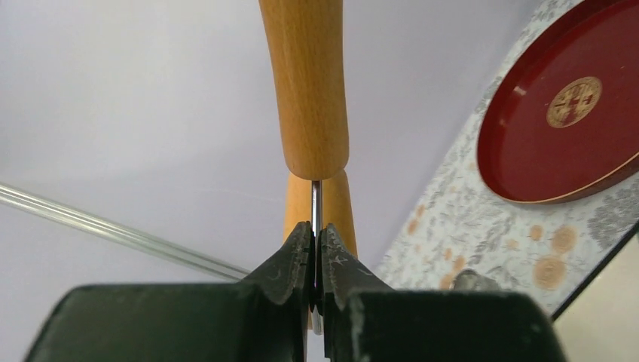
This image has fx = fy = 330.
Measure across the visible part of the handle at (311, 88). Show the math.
Real size ~ 2.4 cm
Edge pixels: (276, 90), (343, 87)
Size in pixels = sqrt((343 - 276)**2 + (90 - 87)**2) = 67 px
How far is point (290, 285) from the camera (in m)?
0.075
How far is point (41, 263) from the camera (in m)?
0.804
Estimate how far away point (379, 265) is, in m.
0.803
